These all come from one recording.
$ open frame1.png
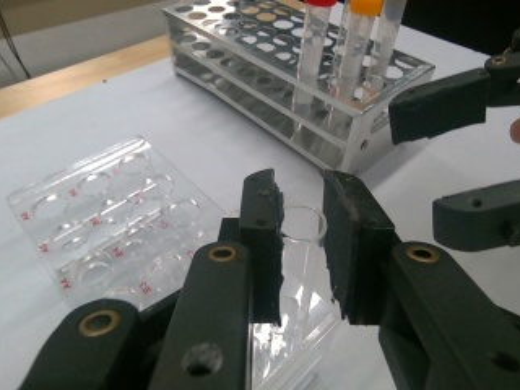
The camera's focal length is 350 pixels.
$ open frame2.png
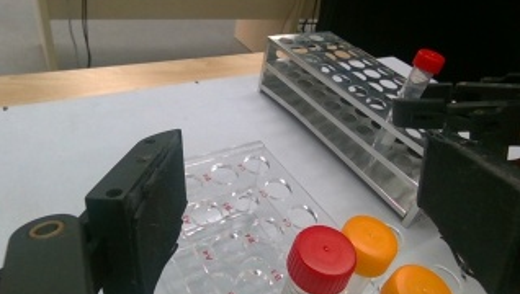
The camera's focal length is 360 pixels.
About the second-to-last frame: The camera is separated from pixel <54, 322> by 21 centimeters.
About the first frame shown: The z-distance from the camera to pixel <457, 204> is 11 centimeters.
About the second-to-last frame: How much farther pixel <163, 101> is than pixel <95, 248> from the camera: 21 centimeters.
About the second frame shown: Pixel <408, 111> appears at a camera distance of 27 centimeters.
